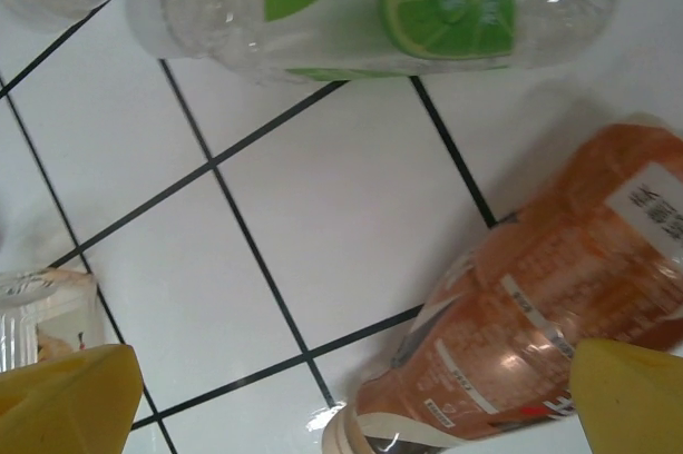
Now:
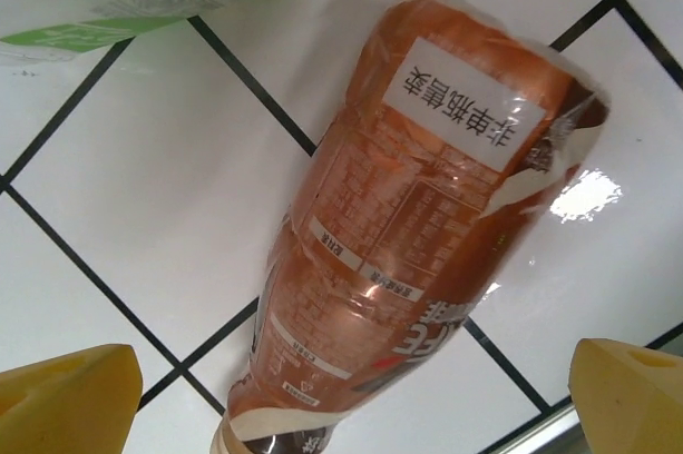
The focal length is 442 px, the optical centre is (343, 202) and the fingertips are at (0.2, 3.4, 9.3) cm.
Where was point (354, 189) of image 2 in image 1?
[558, 265]
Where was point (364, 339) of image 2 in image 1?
[525, 387]
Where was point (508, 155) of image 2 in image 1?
out of view
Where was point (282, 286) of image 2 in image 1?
[458, 321]
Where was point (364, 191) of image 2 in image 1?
[567, 269]
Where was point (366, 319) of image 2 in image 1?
[533, 371]
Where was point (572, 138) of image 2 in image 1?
out of view
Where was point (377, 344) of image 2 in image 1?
[534, 394]
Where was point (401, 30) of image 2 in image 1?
[635, 150]
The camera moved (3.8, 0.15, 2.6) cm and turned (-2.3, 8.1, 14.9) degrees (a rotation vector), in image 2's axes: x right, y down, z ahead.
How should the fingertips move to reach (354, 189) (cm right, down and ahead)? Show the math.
Same point in image 1: (558, 265)
Lens distortion: small
Without the rotation = (558, 265) rotated by (2.3, -8.1, -14.9) degrees = (491, 198)
Parallax in x = 491 − 354 = 137 px
Pixels from centre = 491 − 343 = 148 px
Depth = (focal length × move right − pixels from centre × move ahead) ÷ parallax = (442 × 3.8 − 148 × 2.6) ÷ 137 = (1679.6 − 384.8) ÷ 137 = 1294.8 ÷ 137 = 9.5 cm
Right of the camera = (x − centre x) × depth ÷ focal length = (354 − 343) × 9.5 ÷ 442 = 0.2 cm
Down from the camera = (y − centre y) × depth ÷ focal length = (189 − 202) × 9.5 ÷ 442 = -0.3 cm
Offset = (right, down, depth) − fingertips = (0.2, -0.3, 9.5) − (0.2, 3.4, 9.3) = (0.0, -3.7, 0.2) cm
Between the fingers? no
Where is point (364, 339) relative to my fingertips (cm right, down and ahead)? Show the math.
Same point in image 1: (525, 387)
Lens distortion: small
Without the rotation = (525, 387) rotated by (2.3, -8.1, -14.9) degrees = (490, 316)
Parallax in x = 490 − 364 = 126 px
Pixels from centre = 490 − 343 = 147 px
Depth = (focal length × move right − pixels from centre × move ahead) ÷ parallax = (442 × 3.8 − 147 × 2.6) ÷ 126 = (1679.6 − 382.2) ÷ 126 = 1297.4 ÷ 126 = 10.3 cm
Right of the camera = (x − centre x) × depth ÷ focal length = (364 − 343) × 10.3 ÷ 442 = 0.5 cm
Down from the camera = (y − centre y) × depth ÷ focal length = (339 − 202) × 10.3 ÷ 442 = 3.2 cm
Offset = (right, down, depth) − fingertips = (0.5, 3.2, 10.3) − (0.2, 3.4, 9.3) = (0.3, -0.2, 1.0) cm
Between the fingers? maybe
